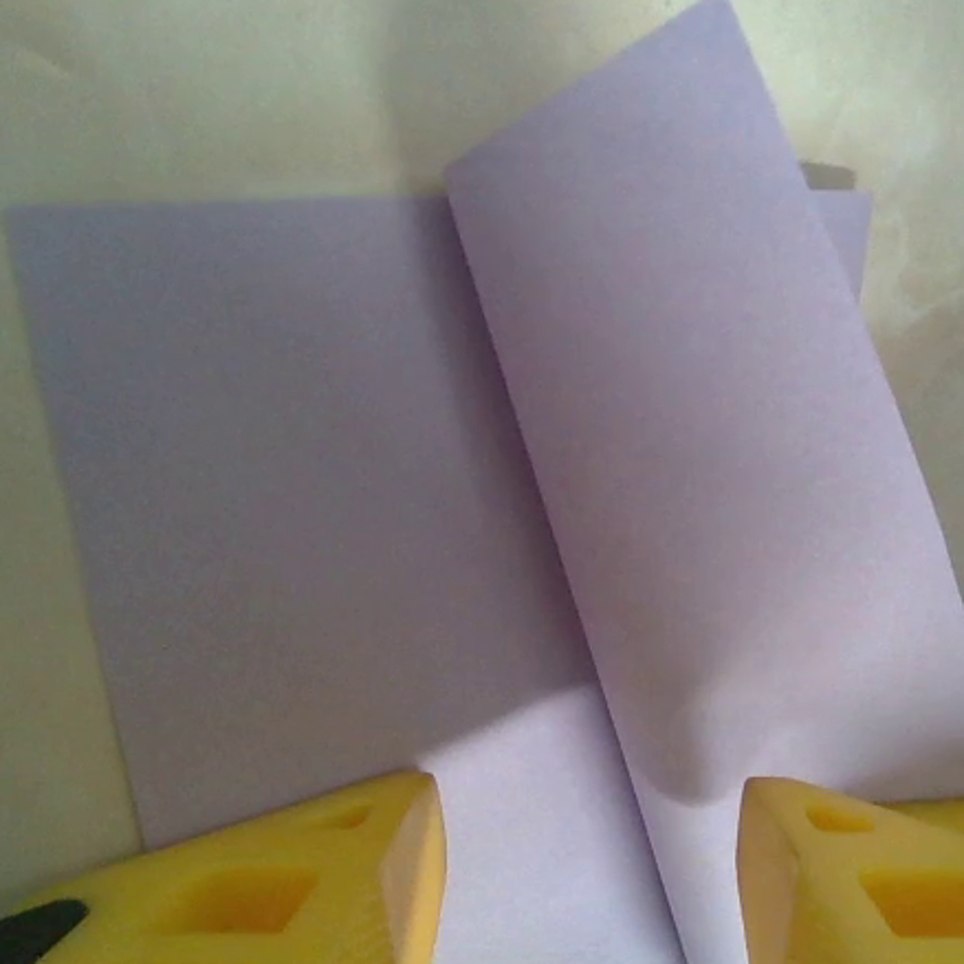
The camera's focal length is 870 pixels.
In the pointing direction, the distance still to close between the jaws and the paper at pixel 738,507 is 0.7cm.
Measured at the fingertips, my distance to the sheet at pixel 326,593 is 3.8cm.
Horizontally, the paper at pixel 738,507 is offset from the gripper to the right.
